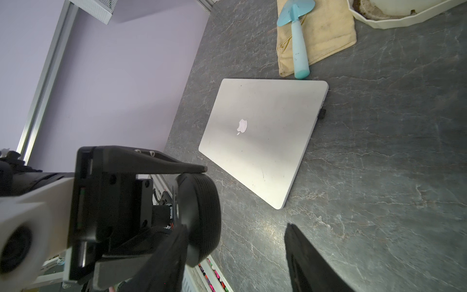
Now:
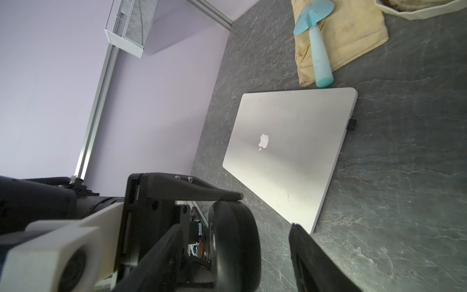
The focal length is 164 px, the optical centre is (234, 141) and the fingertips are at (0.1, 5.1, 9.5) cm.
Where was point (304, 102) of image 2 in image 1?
[282, 91]
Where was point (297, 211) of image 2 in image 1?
[271, 189]
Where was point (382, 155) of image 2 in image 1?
[344, 140]
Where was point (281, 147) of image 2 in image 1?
[258, 132]
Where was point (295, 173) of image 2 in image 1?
[270, 156]
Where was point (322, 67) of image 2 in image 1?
[301, 60]
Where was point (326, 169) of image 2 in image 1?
[297, 151]
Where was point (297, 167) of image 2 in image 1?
[273, 150]
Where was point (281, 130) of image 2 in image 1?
[259, 116]
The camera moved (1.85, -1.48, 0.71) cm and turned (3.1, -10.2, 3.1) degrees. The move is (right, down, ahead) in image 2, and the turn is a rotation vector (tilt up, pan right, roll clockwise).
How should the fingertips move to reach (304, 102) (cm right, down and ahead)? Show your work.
In image 1: (282, 91)
Lens distortion: small
Without the rotation = (282, 91) rotated by (-3.1, 10.2, -3.1) degrees = (312, 94)
Parallax in x = 312 - 304 = 8 px, too small to triangulate
Depth: about 29.5 cm
Right of the camera: about 12.5 cm
Down from the camera: about -6.6 cm
From the fingertips = (right, down, depth) - fingertips = (12.5, -6.6, 29.5) - (0.1, 5.1, 9.5) = (12.4, -11.7, 20.0) cm
Between the fingers? no
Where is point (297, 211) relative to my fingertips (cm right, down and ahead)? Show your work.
In image 1: (271, 189)
Lens distortion: small, but non-square pixels can throw off triangulation
Depth: about 25.9 cm
Right of the camera: about 9.9 cm
Down from the camera: about 10.3 cm
From the fingertips = (right, down, depth) - fingertips = (9.9, 10.3, 25.9) - (0.1, 5.1, 9.5) = (9.8, 5.2, 16.4) cm
Between the fingers? no
